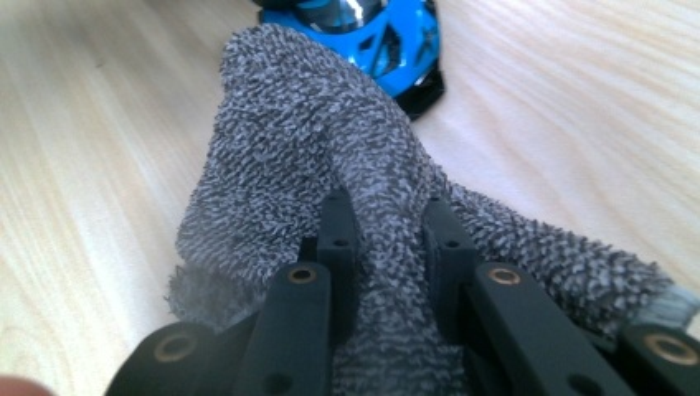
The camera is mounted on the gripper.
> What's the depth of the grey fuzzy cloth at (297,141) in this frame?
roughly 98 mm
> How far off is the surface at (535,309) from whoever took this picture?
roughly 57 mm
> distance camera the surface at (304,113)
roughly 98 mm
